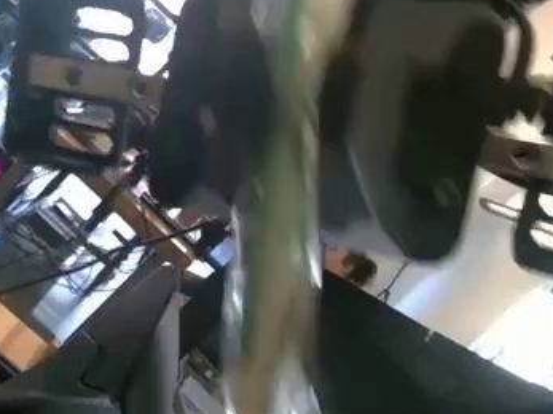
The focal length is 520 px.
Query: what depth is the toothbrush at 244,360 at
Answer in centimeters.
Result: 9.2 centimeters
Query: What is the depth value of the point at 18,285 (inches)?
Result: 85.7 inches
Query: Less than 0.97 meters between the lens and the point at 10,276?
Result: no
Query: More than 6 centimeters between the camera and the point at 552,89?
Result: yes
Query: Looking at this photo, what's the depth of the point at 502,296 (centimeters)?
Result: 448.2 centimeters
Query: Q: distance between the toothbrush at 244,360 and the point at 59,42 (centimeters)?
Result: 11.3 centimeters
